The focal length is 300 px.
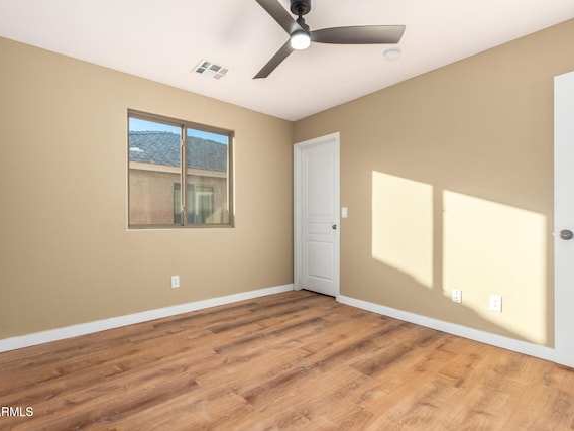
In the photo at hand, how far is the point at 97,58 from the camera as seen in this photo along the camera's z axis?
2.73 m

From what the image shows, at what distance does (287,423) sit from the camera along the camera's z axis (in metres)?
1.57

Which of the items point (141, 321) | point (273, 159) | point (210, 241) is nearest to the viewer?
point (141, 321)

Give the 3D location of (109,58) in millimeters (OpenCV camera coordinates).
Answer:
(-1617, -1431, 2727)

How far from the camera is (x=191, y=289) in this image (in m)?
3.44

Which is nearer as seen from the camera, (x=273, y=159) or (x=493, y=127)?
(x=493, y=127)

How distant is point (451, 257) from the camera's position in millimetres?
2821

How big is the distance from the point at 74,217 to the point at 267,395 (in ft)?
7.48

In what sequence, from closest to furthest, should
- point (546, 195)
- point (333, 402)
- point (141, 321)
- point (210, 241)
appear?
point (333, 402) < point (546, 195) < point (141, 321) < point (210, 241)

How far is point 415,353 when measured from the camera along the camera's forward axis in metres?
2.38

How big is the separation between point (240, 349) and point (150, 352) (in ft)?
2.32

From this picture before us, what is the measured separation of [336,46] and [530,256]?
2.29 meters

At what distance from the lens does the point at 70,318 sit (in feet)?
8.78

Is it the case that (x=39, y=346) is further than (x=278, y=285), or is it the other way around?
(x=278, y=285)

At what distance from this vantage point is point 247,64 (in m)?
2.85

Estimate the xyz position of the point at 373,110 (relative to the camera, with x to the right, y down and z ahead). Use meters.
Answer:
(0.99, -1.21, 3.48)

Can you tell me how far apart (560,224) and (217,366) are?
2.67 metres

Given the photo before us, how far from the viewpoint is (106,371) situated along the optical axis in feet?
6.82

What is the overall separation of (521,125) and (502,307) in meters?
1.48

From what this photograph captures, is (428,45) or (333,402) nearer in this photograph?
(333,402)

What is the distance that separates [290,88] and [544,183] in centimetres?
249

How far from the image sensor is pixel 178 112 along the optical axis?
336 centimetres

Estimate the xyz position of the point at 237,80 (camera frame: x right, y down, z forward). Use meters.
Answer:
(-0.53, -1.43, 3.18)
